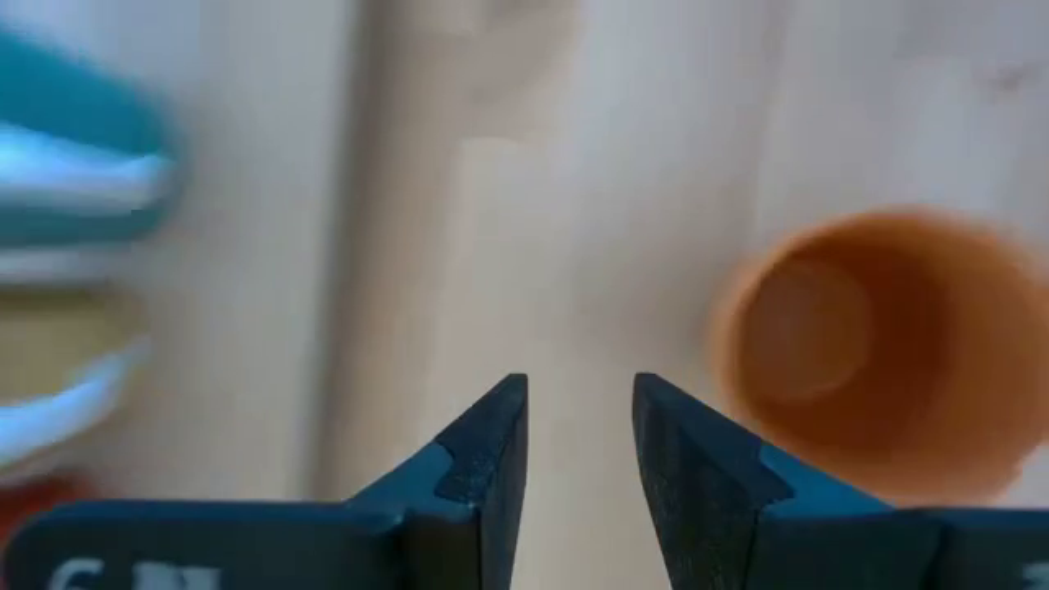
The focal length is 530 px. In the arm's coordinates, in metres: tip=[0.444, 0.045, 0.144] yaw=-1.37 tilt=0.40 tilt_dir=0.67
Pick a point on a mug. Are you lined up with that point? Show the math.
Mug: at (879, 354)
Going straight down, the gripper lands at: (610, 342)
Gap right in the picture ≈ 0.117 m
Gap up in the picture ≈ -0.003 m
Picture right, in the arm's axes = (cos(yaw), sin(yaw)) = (cos(-1.37), sin(-1.37)) = (0.199, -0.980)
Picture up, in the arm's axes = (-sin(yaw), cos(yaw)) = (0.980, 0.199)
Move = gap right × picture right + gap up × picture up = 0.117 × (0.199, -0.980) + (-0.003) × (0.980, 0.199) = (0.020, -0.115) m
Goal = tip + move = (0.444, 0.045) + (0.020, -0.115) = (0.464, -0.070) m
Distance to move = √(0.020² + (-0.115)²) = 0.117 m
Lined up (within 0.02 m)? 0.117 ≥ 0.02, so no
